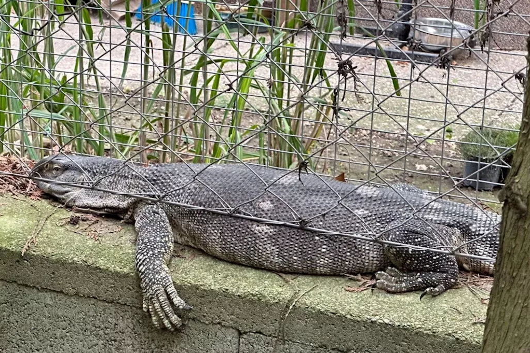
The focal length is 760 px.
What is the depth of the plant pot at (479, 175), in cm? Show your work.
Edges: (463, 174), (500, 174)
Physical span ≈ 27.5 cm
Span in pixels = 500 - 463 = 37 px
Depth = focal length * physical span / span in pixels = 760 * 27.5 / 37 = 564.9 cm
